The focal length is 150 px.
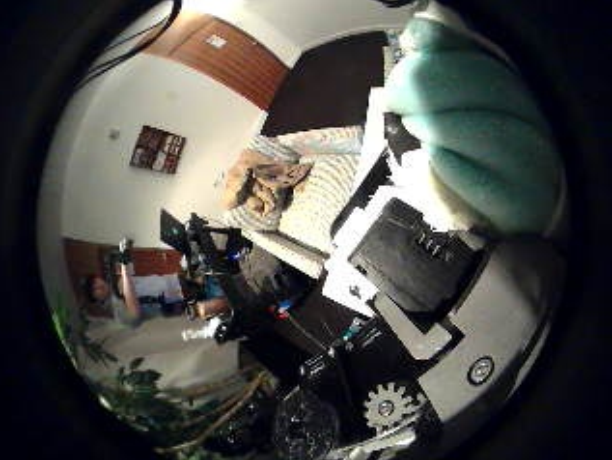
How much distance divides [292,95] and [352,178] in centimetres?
222.1

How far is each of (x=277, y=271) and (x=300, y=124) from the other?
5.934 ft

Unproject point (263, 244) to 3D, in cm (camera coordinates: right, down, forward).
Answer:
(-27.2, 9.4, 90.8)

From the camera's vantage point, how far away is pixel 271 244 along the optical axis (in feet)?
2.85

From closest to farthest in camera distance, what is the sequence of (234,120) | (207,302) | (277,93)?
(207,302) → (234,120) → (277,93)

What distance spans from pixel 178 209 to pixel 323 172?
2.08 m

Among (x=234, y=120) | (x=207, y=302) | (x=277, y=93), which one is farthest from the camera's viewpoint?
(x=277, y=93)

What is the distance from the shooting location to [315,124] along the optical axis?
4.938ft

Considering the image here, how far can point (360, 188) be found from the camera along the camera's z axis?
295mm

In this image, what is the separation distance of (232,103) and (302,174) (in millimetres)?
2094

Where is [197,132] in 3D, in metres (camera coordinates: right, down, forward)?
(-1.506, -1.360, 1.449)

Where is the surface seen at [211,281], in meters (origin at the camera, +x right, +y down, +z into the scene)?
(-0.568, 0.313, 0.750)

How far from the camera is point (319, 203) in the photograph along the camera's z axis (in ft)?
2.91

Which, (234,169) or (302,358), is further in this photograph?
(302,358)

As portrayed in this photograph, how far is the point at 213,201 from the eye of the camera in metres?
2.03

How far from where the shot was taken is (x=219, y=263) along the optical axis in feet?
2.65

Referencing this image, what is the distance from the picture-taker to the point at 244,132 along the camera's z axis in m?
1.99

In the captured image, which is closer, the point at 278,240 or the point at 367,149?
the point at 367,149

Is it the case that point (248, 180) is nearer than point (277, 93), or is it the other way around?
point (248, 180)

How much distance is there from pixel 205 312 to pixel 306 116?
7.261 ft

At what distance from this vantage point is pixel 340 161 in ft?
2.72

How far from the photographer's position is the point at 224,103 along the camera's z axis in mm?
1528

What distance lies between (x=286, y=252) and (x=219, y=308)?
458 mm
